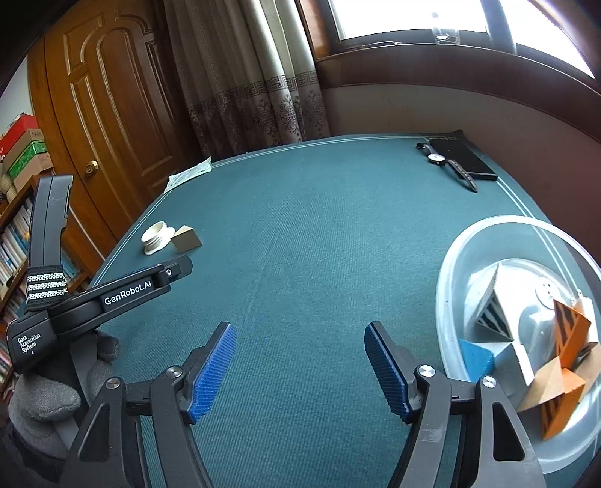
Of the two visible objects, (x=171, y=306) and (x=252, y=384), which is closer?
(x=252, y=384)

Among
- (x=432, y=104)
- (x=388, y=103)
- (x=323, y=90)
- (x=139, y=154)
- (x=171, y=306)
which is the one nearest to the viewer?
(x=171, y=306)

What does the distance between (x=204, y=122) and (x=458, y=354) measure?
3.520ft

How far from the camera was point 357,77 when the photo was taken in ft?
1.574

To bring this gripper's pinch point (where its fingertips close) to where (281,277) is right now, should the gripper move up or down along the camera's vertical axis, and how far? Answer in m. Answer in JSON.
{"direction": "up", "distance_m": 0.024}

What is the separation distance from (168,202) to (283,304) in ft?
1.406

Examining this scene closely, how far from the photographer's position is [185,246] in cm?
28.5

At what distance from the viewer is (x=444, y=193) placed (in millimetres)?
253

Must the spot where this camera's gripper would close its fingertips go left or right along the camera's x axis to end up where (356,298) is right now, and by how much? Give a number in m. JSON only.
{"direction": "right", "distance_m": 0.043}

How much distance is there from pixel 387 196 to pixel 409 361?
9.49 inches

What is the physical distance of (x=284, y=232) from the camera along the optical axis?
0.872ft

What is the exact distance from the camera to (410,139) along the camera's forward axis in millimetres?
399

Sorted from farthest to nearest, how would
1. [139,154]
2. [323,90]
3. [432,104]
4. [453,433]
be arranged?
[139,154] > [323,90] > [432,104] > [453,433]

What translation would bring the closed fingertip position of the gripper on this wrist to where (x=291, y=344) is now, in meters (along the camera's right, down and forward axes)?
(-0.009, 0.024, 0.039)

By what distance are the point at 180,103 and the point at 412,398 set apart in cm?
128.7

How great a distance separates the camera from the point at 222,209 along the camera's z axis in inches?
13.74

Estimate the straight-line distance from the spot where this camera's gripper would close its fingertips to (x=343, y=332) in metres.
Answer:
0.049

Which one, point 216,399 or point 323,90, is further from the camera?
point 323,90

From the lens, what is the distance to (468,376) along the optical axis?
3.51 inches

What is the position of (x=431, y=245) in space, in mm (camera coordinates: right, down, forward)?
(126, -18, 201)

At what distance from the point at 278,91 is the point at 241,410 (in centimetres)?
76.2

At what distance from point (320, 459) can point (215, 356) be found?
0.097 m

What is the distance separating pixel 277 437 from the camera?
12.0 cm

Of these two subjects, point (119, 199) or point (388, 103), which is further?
point (119, 199)

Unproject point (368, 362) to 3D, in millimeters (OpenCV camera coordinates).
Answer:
(45, 67, 145)

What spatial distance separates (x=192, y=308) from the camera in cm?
21.7

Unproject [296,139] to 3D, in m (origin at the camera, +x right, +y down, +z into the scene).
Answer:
(-0.017, -0.402, 0.671)
